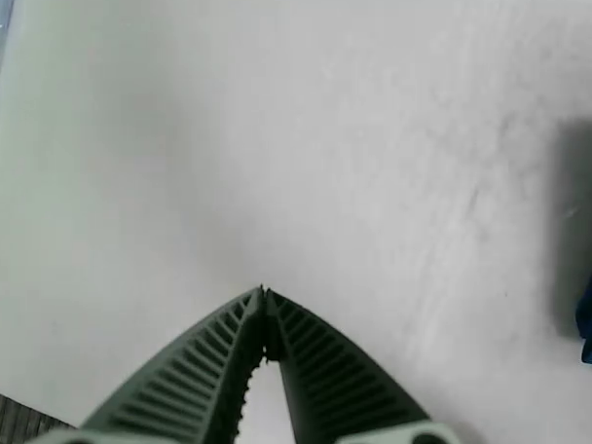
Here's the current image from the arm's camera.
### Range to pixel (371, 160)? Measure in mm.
about 276 millimeters

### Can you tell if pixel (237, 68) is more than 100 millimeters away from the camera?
yes

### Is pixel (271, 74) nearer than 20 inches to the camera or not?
yes

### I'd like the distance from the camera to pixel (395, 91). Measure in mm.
about 272 millimeters

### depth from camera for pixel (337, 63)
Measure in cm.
about 28.0 centimeters

